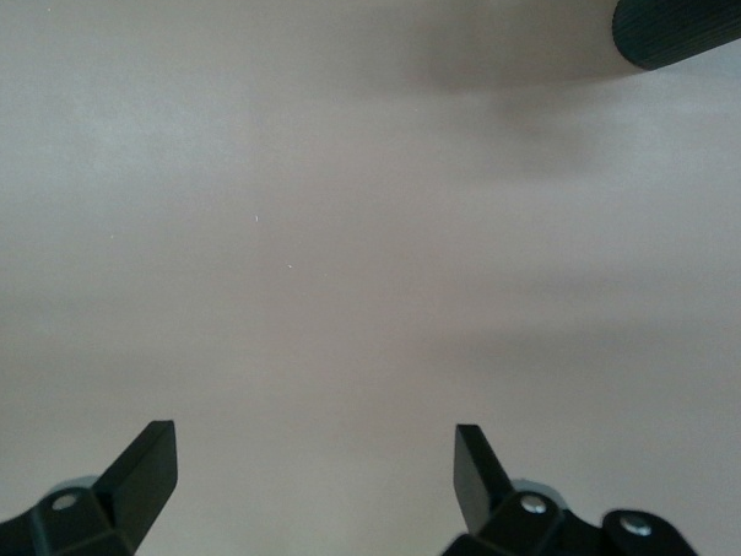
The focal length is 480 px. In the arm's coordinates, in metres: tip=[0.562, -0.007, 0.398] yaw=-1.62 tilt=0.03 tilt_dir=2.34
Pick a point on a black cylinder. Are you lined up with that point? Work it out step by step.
Black cylinder: pixel (680, 12)
Where the gripper would land: (346, 267)
Error right in the picture ≈ 0.282 m
Error up in the picture ≈ 0.229 m
Picture right, in the arm's axes = (cos(yaw), sin(yaw)) = (cos(-1.62), sin(-1.62)) = (-0.049, -0.999)
Picture up, in the arm's axes = (-sin(yaw), cos(yaw)) = (0.999, -0.049)
Move = error right × picture right + error up × picture up = 0.282 × (-0.049, -0.999) + 0.229 × (0.999, -0.049) = (0.215, -0.293) m
Target = tip + move = (0.562, -0.007) + (0.215, -0.293) = (0.777, -0.300) m
Length of the move = √(0.215² + (-0.293)²) = 0.363 m
Lined up (within 0.02 m)? 0.363 ≥ 0.02, so no
